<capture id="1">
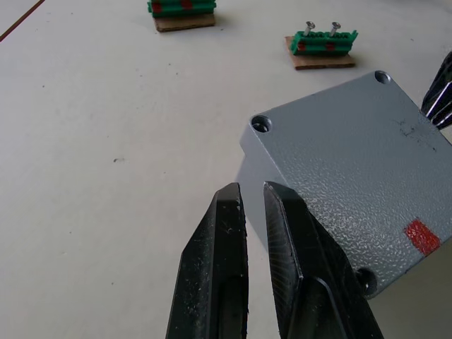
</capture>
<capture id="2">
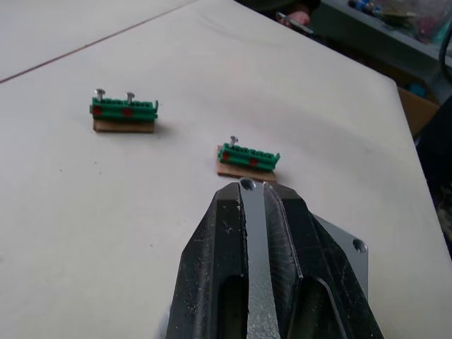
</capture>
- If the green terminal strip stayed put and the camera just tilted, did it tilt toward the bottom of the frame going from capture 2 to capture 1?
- yes
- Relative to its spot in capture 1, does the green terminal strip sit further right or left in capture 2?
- left
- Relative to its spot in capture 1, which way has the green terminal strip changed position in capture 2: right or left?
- left
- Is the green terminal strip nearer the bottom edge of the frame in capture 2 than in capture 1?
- yes
